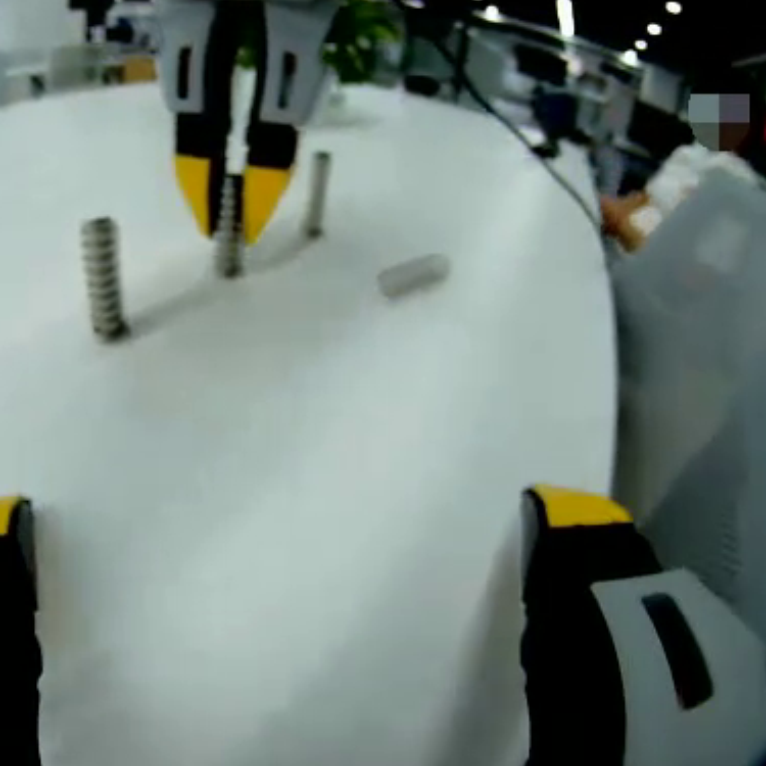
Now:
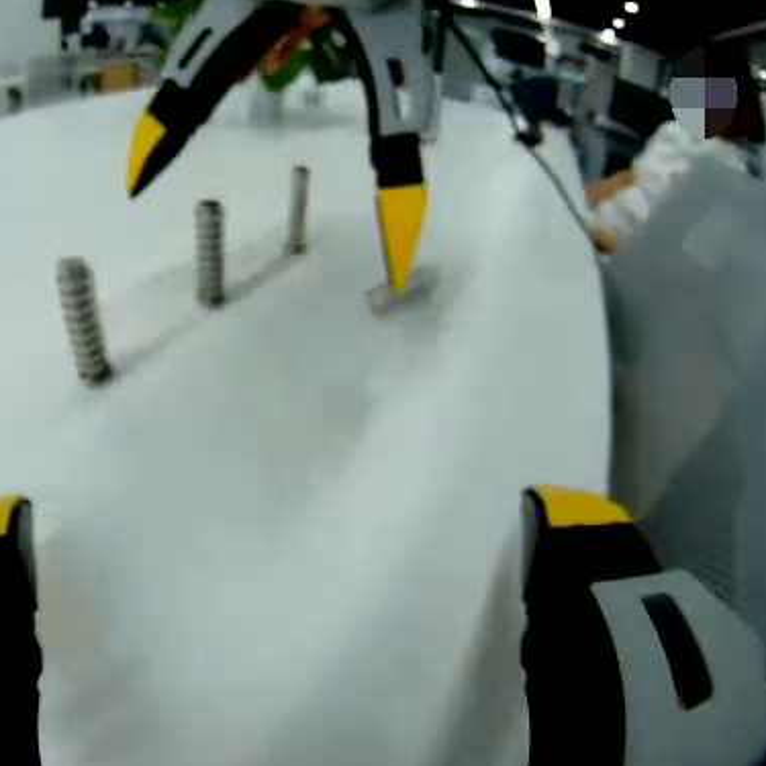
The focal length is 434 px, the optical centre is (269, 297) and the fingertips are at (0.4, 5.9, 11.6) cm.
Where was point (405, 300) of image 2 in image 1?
[416, 288]
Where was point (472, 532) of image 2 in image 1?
[474, 523]
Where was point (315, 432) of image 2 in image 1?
[323, 415]
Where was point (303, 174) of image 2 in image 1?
[324, 160]
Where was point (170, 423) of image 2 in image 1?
[182, 386]
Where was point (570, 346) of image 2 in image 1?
[578, 344]
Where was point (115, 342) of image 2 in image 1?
[132, 301]
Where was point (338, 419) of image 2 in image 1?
[346, 404]
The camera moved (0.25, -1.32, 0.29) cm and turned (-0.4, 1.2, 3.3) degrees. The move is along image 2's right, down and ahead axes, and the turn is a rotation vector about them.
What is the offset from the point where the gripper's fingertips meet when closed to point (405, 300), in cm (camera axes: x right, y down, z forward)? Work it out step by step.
Match in image 1: (416, 288)
Lens distortion: small
Without the rotation = (416, 288) rotated by (0.4, -1.2, -3.3) degrees = (405, 277)
Shift in y = 277 - 300 = -23 px
Pixels from centre = 277 - 297 = -20 px
Depth = (focal length · move down - pixels from centre · move ahead) / shift = (434 · (-1.32) - (-20) · 0.29) / (-23) = (-572.88 - (-5.8)) / (-23) = -567.08 / (-23) = 24.7 cm
Right of the camera ≈ 8.0 cm
Down from the camera ≈ 0.2 cm
Offset = (right, down, depth) - fingertips = (8.0, 0.2, 24.7) - (0.4, 5.9, 11.6) = (7.6, -5.7, 13.1) cm
Between the fingers? no
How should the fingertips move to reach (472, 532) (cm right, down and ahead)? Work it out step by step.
Match in image 1: (474, 523)
Lens distortion: too large to triangulate
Depth by eye ≈ 12.6 cm
Right of the camera ≈ 7.2 cm
Down from the camera ≈ 8.4 cm
Offset = (right, down, depth) - fingertips = (7.2, 8.4, 12.6) - (0.4, 5.9, 11.6) = (6.8, 2.5, 1.0) cm
Between the fingers? no
